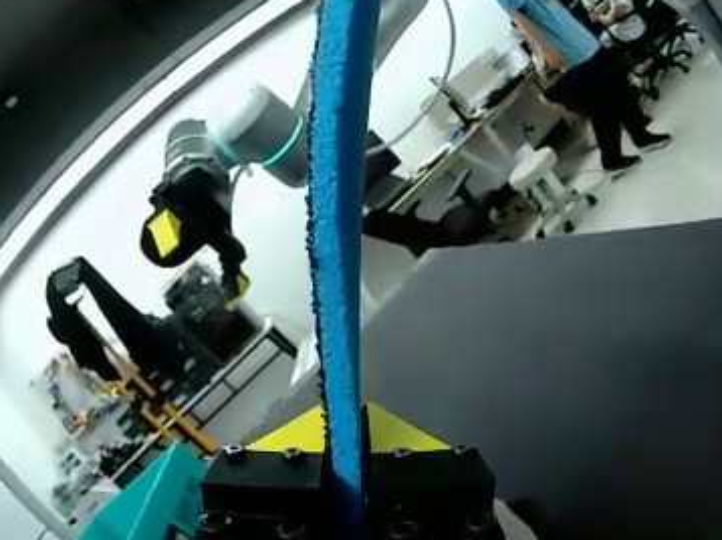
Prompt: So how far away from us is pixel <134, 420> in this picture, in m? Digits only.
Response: 2.523

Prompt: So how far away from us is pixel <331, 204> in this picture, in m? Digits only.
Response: 0.069

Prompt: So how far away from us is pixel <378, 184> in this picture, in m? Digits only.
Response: 3.128

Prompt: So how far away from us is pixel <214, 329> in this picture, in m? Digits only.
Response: 2.680

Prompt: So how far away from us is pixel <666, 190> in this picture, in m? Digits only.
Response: 1.693

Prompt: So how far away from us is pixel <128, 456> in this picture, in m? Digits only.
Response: 2.523

